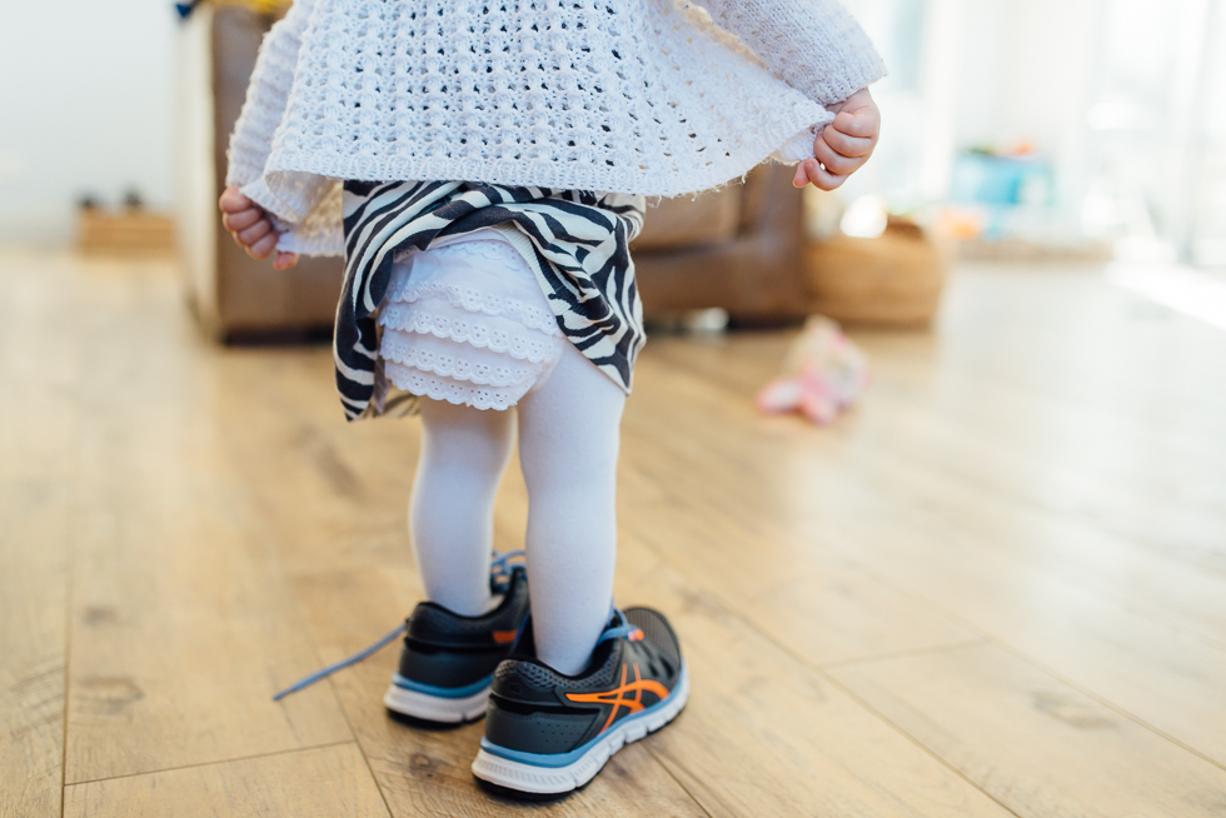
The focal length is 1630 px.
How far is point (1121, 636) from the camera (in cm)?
181.3
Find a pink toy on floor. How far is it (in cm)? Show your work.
Pixel: (818, 374)
Edges: (780, 413), (850, 340)
Span in the image = sqrt((850 - 780)^2 + (413 - 340)^2) = 101 px
Actual span: about 17.6 cm
Distance = focal length * actual span / span in the image = 1630 * 17.6 / 101 = 284.0 cm
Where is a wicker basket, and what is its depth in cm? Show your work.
Pixel: (877, 278)
Edges: (808, 278), (943, 277)
Span in the image = sqrt((943 - 808)^2 + (278 - 277)^2) = 135 px
Actual span: about 31.4 cm
Distance = focal length * actual span / span in the image = 1630 * 31.4 / 135 = 379.1 cm
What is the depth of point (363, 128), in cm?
143.7
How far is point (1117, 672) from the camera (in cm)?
172.8
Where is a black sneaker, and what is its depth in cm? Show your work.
Pixel: (581, 706)
Edges: (473, 773), (678, 646)
Span in the image = sqrt((678 - 473)^2 + (773 - 646)^2) = 241 px
Actual span: about 22.5 cm
Distance = focal length * actual span / span in the image = 1630 * 22.5 / 241 = 152.2 cm
